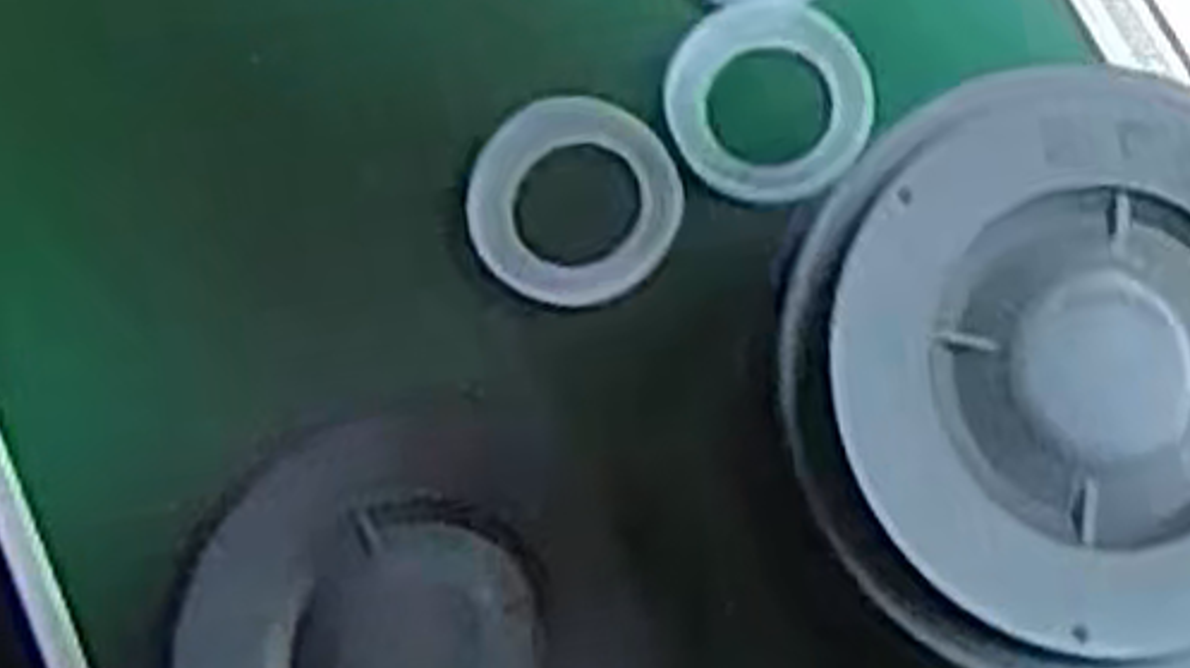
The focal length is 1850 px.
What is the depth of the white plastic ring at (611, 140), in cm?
52.3
